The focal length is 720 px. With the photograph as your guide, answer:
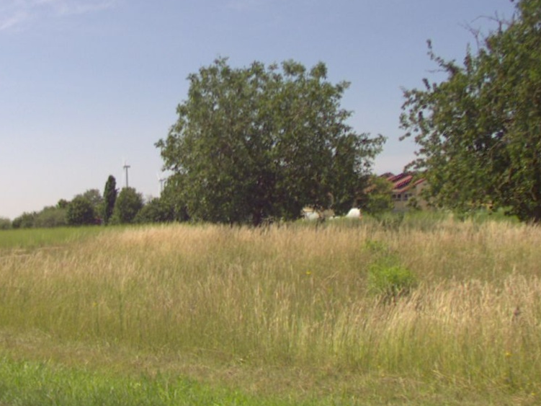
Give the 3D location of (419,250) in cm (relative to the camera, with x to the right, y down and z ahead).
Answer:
(359, 116, 1861)

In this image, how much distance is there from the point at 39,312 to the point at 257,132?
2000 cm

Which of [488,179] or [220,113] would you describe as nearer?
[488,179]

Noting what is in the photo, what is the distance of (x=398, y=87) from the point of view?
2552 centimetres

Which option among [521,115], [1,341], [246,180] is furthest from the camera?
[246,180]

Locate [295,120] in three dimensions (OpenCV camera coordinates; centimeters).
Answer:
(92, -331, 3026)

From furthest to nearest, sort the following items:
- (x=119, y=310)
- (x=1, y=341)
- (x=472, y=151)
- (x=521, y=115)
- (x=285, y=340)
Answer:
(x=472, y=151) > (x=521, y=115) > (x=119, y=310) > (x=1, y=341) > (x=285, y=340)

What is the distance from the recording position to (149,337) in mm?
10419

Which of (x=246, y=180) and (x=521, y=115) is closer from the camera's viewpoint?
(x=521, y=115)

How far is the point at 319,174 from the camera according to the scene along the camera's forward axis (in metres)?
30.6

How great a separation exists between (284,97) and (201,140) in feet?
17.4

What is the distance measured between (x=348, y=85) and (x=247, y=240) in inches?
418

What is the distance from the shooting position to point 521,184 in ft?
83.5

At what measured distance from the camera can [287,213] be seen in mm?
30390

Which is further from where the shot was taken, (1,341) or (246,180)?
(246,180)

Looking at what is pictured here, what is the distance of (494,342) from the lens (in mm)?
8009

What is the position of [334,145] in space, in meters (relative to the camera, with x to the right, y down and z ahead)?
(2.57, -2.35, 31.37)

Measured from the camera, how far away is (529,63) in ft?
76.1

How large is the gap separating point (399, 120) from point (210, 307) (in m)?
16.3

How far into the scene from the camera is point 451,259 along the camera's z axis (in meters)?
16.8

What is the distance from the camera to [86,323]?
11.4m

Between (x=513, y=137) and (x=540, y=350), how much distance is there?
1796cm

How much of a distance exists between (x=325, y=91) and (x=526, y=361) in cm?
2247
